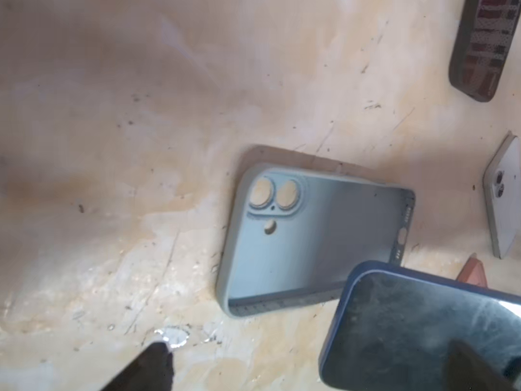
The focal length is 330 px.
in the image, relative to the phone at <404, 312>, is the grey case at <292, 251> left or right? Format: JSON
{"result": "left"}
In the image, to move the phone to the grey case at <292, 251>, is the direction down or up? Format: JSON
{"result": "up"}
